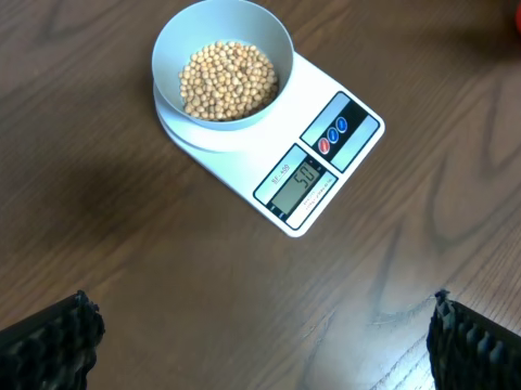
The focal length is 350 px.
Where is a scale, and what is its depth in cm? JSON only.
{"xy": [284, 160], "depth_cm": 34.2}
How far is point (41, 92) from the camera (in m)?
0.381
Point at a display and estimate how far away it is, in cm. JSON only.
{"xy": [302, 180], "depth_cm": 34.1}
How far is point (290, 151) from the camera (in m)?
0.343
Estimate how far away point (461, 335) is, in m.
0.084
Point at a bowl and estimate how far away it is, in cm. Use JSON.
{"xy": [225, 21], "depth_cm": 32.5}
